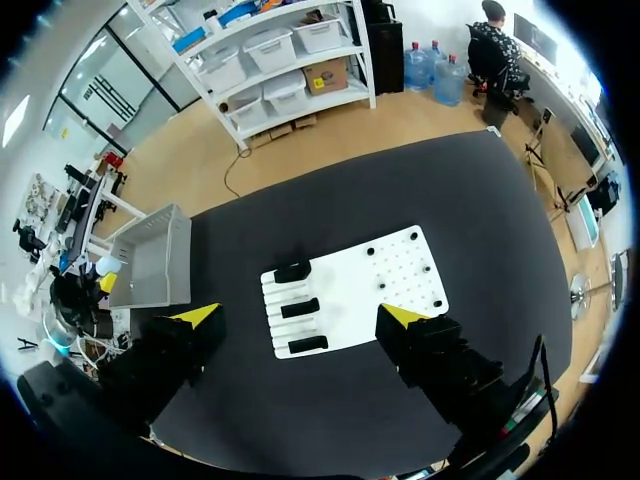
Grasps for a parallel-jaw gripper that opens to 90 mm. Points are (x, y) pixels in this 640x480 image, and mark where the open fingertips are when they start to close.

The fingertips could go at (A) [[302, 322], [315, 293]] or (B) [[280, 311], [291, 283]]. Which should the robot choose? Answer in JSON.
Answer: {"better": "A", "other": "slips"}

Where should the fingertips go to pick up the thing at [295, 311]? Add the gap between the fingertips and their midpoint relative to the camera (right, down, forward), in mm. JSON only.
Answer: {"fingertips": [[300, 296], [305, 321]], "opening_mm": 41, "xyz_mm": [-7, 121, 325]}

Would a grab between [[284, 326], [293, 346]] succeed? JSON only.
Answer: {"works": false, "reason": "finger_hits_object"}

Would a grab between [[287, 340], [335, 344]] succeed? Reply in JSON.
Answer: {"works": true}

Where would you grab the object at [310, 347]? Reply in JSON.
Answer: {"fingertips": [[308, 331], [313, 355]]}

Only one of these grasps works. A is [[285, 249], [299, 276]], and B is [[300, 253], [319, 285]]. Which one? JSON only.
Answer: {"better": "B", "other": "finger_hits_object"}

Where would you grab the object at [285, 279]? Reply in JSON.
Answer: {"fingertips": [[293, 261], [299, 288]]}

